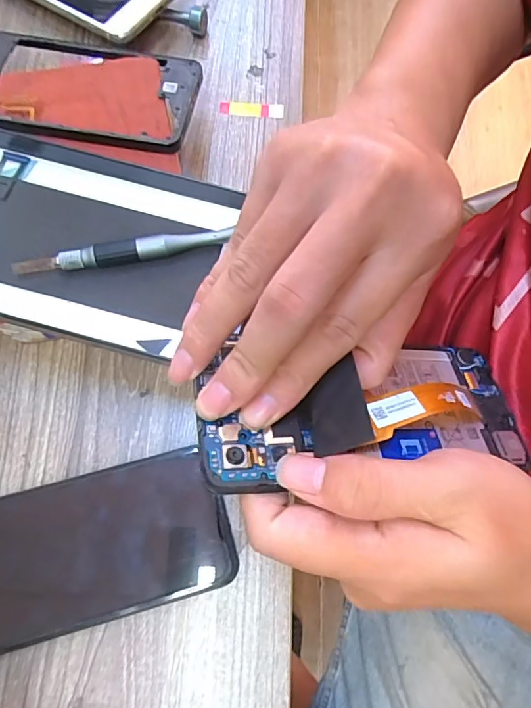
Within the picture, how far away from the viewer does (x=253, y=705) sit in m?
0.243

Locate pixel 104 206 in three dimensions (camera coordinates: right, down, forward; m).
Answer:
(-0.090, -0.082, 0.279)

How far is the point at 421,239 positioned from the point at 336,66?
56.10 inches

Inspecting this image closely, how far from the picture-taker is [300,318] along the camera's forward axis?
0.555 ft

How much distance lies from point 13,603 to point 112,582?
0.048 m

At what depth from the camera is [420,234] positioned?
17.4 centimetres

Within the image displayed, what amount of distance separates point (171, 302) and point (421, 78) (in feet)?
0.543

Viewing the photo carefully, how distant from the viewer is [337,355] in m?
0.191

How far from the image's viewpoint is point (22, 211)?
0.907 feet

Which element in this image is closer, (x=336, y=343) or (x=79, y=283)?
(x=336, y=343)

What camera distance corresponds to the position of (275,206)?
0.588ft

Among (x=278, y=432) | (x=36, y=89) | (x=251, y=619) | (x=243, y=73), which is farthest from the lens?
(x=243, y=73)

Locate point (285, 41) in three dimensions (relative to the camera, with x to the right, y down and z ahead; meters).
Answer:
(0.016, -0.233, 0.373)

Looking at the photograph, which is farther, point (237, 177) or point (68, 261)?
point (237, 177)

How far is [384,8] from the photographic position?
1.507 meters

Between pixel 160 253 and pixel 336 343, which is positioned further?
pixel 160 253

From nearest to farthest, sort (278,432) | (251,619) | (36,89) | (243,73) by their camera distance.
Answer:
(278,432)
(251,619)
(36,89)
(243,73)

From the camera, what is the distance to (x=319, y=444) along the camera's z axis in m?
0.192

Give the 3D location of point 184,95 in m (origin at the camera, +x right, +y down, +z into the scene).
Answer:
(-0.049, -0.159, 0.308)

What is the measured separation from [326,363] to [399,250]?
1.98 inches

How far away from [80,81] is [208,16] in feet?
0.436

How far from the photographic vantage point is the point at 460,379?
253 mm

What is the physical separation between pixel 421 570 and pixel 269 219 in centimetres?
13.7
